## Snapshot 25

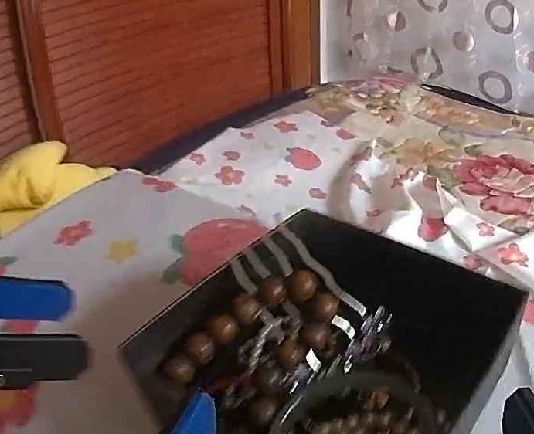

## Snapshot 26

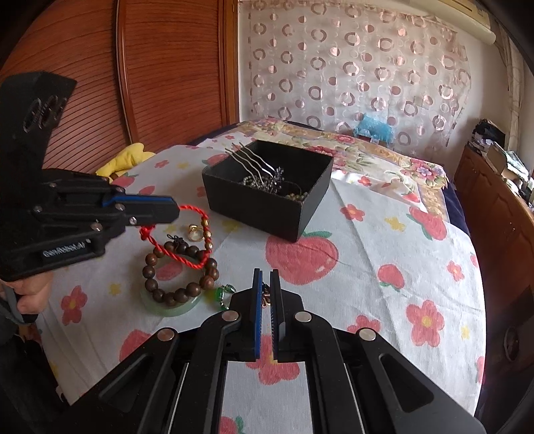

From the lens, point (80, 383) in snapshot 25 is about twenty-four centimetres away.
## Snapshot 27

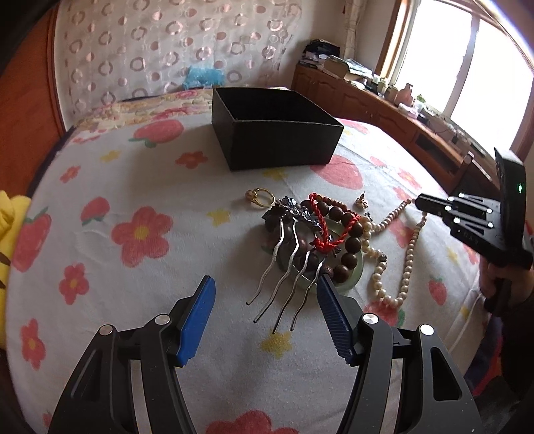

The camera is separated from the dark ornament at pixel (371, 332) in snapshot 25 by twenty-one centimetres.
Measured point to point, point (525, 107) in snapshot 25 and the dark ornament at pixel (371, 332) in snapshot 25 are one hundred ninety-three centimetres apart.
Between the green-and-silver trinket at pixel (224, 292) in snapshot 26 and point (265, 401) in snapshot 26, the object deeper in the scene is the green-and-silver trinket at pixel (224, 292) in snapshot 26.
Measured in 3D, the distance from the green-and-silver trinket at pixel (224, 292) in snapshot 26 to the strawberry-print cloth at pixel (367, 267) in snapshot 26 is fifteen centimetres.
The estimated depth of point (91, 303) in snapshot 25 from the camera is thirty centimetres.
